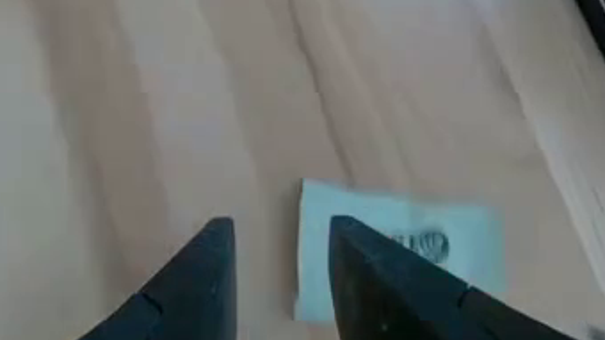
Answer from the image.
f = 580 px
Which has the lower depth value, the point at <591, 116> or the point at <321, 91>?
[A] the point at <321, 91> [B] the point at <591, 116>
A
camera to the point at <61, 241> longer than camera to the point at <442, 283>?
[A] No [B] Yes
B
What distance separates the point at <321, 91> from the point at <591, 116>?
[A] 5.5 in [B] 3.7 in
B
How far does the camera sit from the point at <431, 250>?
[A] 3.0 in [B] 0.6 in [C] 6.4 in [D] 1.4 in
C
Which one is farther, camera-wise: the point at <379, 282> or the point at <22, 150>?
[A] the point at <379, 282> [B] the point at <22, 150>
B
